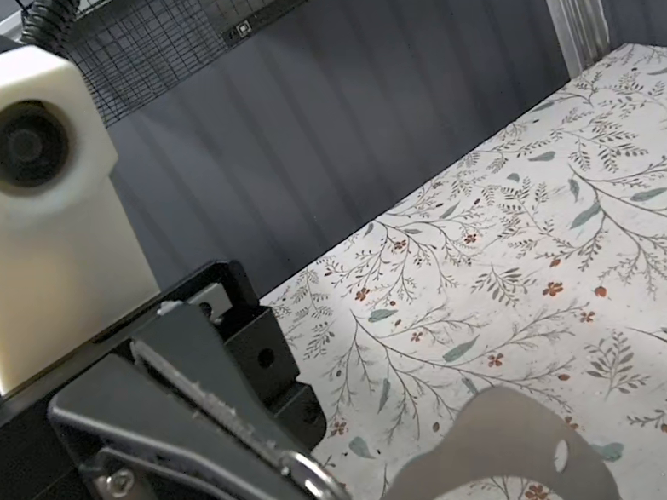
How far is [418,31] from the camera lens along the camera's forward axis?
74.3 centimetres

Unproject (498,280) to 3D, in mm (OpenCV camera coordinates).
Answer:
(150, 26, 515)

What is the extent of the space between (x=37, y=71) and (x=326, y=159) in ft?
2.102

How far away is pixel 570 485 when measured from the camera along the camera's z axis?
0.341 metres

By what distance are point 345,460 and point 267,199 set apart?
0.385 metres

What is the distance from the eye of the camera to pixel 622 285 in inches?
17.16

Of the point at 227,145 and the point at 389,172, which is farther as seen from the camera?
the point at 389,172

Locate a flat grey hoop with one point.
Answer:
(585,482)

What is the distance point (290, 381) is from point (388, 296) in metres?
0.394

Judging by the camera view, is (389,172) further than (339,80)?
Yes

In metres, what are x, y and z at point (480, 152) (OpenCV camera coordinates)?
(0.186, -0.115, 0.714)

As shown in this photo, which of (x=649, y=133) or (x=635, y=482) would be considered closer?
(x=635, y=482)

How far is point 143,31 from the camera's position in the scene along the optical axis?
0.617 m

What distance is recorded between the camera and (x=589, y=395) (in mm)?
380

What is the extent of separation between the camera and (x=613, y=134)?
0.593 meters

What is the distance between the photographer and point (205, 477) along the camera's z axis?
125mm

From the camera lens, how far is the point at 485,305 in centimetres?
49.9

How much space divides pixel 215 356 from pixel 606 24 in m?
0.810
